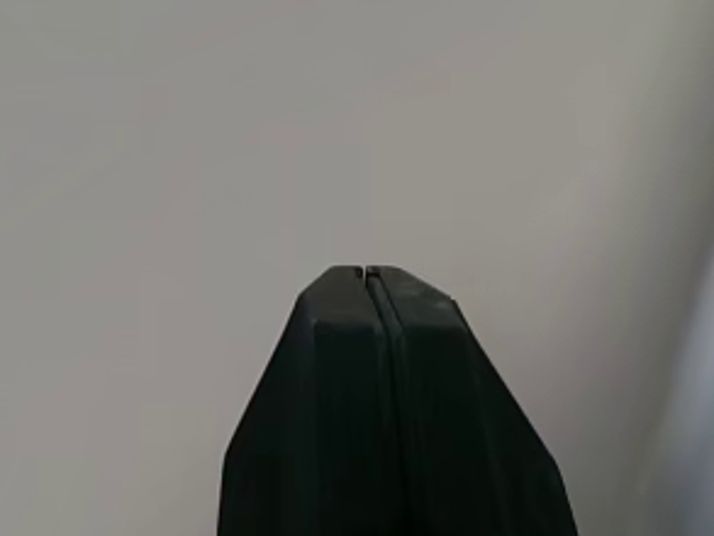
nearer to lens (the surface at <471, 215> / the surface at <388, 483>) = The surface at <388, 483>.
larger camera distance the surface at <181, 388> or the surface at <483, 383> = The surface at <181, 388>.
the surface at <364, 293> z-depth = 0.109 metres.
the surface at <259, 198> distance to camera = 0.249 metres.
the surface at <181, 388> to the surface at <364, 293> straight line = 0.132 metres.
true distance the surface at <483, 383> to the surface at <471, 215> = 0.134 metres.
